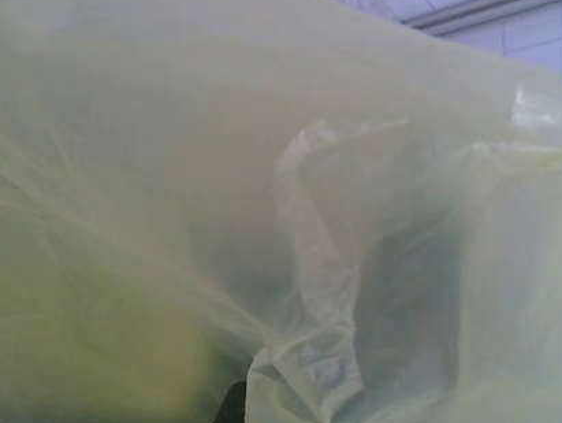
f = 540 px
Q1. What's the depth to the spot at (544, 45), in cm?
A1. I'd estimate 75.6 centimetres.

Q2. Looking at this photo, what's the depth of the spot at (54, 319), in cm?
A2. Roughly 19.2 centimetres.

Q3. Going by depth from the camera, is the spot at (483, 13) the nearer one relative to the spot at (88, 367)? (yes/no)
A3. No

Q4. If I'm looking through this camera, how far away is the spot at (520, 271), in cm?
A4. 10.9 centimetres, roughly.

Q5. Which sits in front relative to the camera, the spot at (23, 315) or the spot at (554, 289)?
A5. The spot at (554, 289) is the nearer one.

